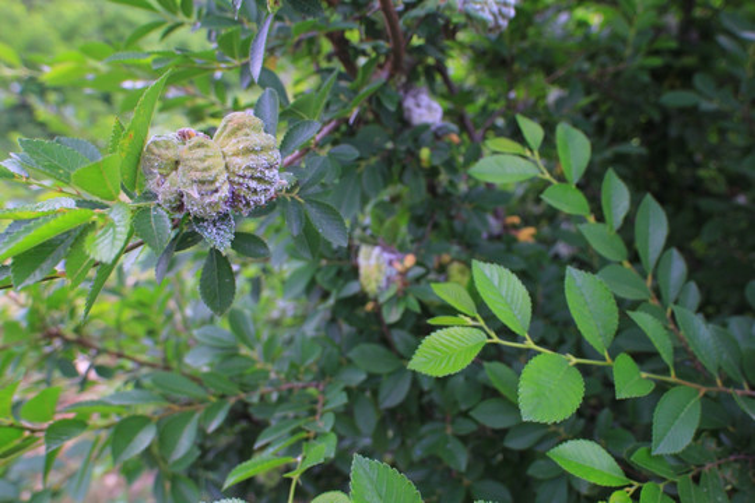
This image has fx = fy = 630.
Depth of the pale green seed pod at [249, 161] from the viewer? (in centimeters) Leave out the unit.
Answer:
17.4
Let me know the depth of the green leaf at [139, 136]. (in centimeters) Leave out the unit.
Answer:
16.5
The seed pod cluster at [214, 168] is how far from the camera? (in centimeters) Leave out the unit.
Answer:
17.1
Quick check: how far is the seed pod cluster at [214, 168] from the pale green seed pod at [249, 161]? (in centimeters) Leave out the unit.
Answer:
1.0
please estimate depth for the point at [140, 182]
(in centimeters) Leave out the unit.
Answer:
17.3
